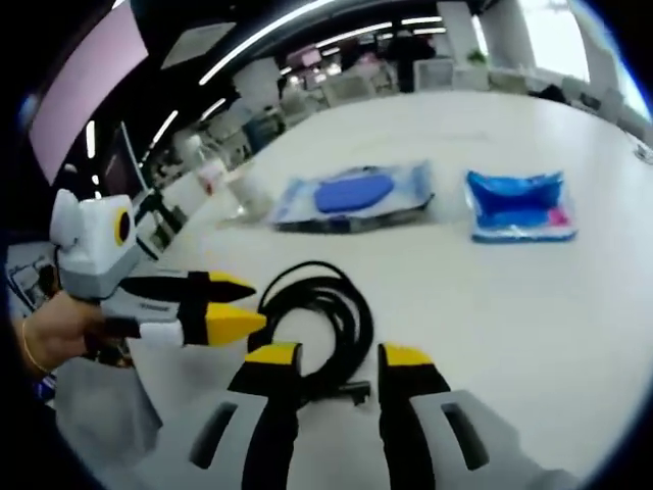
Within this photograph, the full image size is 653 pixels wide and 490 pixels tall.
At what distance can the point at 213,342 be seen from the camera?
0.398 feet

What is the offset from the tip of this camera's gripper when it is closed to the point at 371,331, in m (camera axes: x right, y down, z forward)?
(0.015, 0.004, 0.019)

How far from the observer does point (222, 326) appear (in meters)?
0.126

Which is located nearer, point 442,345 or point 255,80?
point 442,345

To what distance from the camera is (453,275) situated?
6.16 inches

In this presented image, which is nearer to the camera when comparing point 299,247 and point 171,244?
point 299,247

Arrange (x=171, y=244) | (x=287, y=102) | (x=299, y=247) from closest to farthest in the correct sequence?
(x=299, y=247), (x=171, y=244), (x=287, y=102)

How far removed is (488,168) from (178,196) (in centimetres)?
212.3

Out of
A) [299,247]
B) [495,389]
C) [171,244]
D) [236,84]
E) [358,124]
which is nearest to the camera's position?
[495,389]

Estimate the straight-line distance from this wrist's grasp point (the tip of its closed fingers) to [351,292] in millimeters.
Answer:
50

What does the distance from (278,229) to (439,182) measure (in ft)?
0.739

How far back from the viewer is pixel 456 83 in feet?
4.310

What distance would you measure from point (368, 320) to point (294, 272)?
0.335 feet

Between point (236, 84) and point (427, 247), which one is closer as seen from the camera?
point (427, 247)

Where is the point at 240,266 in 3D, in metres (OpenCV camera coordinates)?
(-0.126, 0.024, 0.266)

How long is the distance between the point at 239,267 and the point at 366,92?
2.187m

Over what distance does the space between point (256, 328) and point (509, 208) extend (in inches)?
10.01

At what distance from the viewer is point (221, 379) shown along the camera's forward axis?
15.8cm

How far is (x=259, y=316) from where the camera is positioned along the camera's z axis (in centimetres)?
14.9

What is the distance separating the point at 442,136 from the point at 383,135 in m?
0.133

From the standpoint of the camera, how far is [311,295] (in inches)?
7.35

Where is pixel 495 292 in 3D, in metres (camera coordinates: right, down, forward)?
(0.122, 0.033, 0.131)

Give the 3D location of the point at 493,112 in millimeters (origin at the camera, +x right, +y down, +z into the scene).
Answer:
(418, -362, 371)

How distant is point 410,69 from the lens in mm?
1625

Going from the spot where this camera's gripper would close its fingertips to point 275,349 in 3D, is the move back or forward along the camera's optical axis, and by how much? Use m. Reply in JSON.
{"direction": "back", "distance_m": 0.032}

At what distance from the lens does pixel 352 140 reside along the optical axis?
1.492 ft

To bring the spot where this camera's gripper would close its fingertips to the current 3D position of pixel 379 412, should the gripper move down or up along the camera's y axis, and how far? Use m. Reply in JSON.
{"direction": "down", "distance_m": 0.050}
